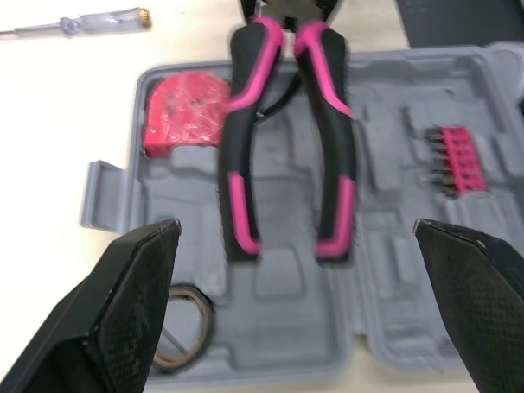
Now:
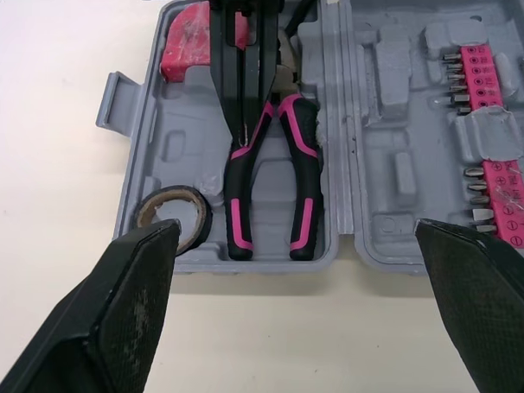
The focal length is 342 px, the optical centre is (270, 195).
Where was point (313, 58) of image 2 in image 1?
[306, 138]
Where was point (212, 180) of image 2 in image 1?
[214, 279]
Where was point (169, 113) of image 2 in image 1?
[157, 196]
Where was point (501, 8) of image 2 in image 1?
[469, 84]
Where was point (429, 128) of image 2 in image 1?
[420, 208]
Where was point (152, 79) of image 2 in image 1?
[136, 160]
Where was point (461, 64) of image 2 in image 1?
[444, 145]
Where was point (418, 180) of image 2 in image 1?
[416, 264]
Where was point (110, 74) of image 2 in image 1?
[91, 163]
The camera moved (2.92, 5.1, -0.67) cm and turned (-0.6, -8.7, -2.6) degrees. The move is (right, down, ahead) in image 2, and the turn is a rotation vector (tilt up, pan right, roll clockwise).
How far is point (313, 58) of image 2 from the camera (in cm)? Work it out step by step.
In image 1: (306, 138)
Lens distortion: small
Corrected for the turn = (306, 138) rotated by (0.6, 8.7, 2.6) degrees = (363, 136)
Shift in y = 136 - 58 = 78 px
Pixels from centre = 136 - 195 = -59 px
Depth = (focal length * move down - pixels from centre * move ahead) / shift = (342 * 5.1 - (-59) * (-0.67)) / 78 = (1744.2 - 39.53) / 78 = 1704.67 / 78 = 21.9 cm
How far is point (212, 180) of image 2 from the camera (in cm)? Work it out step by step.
In image 1: (214, 279)
Lens distortion: small
Corrected for the turn = (214, 279) rotated by (0.6, 8.7, 2.6) degrees = (263, 273)
Shift in y = 273 - 180 = 93 px
Pixels from centre = 273 - 195 = 78 px
Depth = (focal length * move down - pixels from centre * move ahead) / shift = (342 * 5.1 - 78 * (-0.67)) / 93 = (1744.2 - (-52.26)) / 93 = 1796.46 / 93 = 19.3 cm
